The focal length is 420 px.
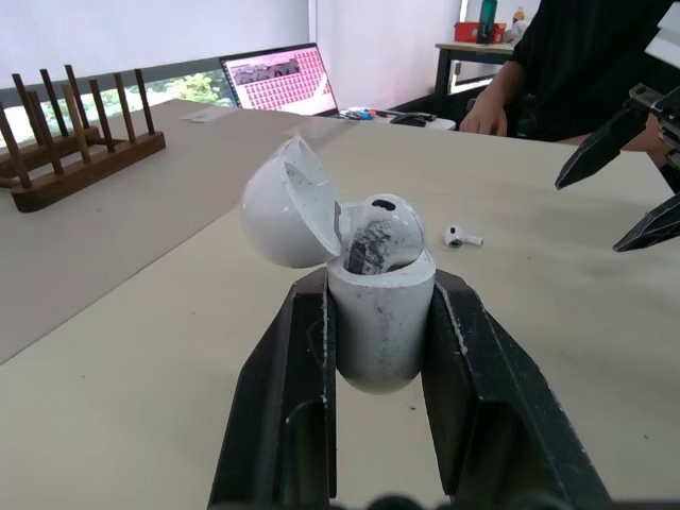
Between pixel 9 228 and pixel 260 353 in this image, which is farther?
pixel 9 228

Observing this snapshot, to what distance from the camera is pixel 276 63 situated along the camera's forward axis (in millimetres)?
1022

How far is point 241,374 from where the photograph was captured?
2.60 inches

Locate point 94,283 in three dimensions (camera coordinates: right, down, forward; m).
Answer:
(-0.160, 0.018, 0.268)

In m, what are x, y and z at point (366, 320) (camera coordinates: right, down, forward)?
(0.004, 0.012, 0.075)

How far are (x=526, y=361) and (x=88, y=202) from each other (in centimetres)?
40.4

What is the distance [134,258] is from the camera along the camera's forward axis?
0.961 feet

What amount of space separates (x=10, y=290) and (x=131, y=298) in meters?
0.080

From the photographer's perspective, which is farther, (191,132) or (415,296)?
(191,132)

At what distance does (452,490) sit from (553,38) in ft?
3.438

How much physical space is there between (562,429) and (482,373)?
13mm

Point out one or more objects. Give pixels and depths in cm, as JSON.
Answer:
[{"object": "case", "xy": [380, 319], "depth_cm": 7.4}]

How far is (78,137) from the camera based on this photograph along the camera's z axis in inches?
15.70

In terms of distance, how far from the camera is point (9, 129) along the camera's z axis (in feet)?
1.105

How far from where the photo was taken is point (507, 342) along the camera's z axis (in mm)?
67

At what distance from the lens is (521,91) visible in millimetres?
914

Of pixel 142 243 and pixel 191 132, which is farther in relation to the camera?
pixel 191 132

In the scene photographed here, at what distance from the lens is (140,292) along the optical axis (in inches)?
10.29
